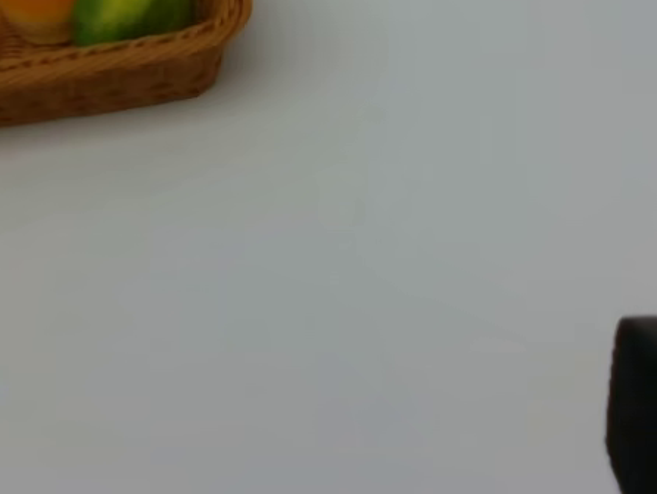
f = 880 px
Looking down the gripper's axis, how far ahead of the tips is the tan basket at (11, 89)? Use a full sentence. In the gripper's forward direction, the gap from the tips to the tan basket at (11, 89) measures 356 millimeters.
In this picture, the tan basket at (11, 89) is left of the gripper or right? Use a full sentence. For alignment with the tan basket at (11, 89), the direction of travel is left.
